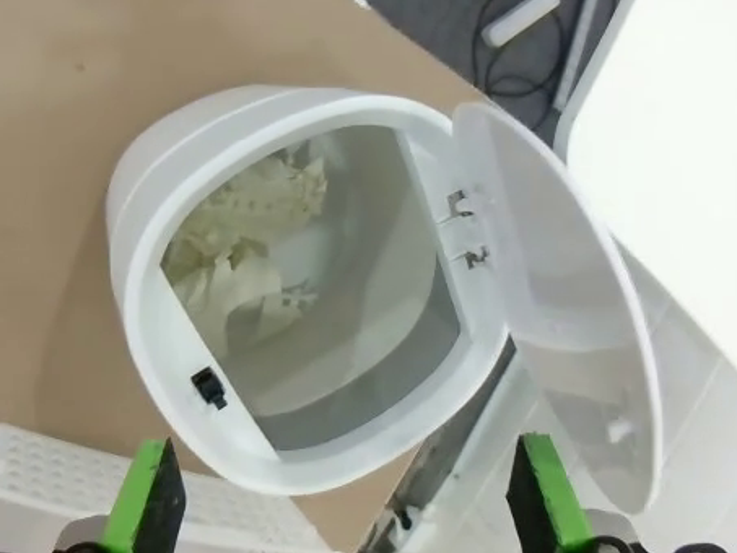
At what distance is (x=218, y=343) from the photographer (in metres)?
0.301

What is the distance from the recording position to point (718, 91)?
472 mm

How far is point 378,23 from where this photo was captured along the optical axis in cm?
29.8

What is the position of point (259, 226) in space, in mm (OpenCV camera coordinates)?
(-52, -24, 277)

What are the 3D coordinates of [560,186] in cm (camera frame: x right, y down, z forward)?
(3.6, -1.7, 10.5)

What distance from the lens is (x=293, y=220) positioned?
0.284m

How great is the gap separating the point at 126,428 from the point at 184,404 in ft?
0.537

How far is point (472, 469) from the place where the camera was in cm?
154.7

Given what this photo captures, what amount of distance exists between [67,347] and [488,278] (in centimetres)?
21.5

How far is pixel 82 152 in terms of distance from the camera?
0.833 feet

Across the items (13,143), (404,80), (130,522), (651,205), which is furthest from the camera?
(651,205)

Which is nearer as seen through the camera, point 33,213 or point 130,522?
point 130,522

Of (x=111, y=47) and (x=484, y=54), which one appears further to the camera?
(x=484, y=54)

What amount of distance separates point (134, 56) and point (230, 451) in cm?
18.6

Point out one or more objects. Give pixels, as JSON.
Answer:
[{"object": "open round white bin", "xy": [279, 431]}]

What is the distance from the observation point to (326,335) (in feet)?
1.004

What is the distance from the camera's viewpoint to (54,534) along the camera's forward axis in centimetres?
30.6

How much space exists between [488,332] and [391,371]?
1.99 inches
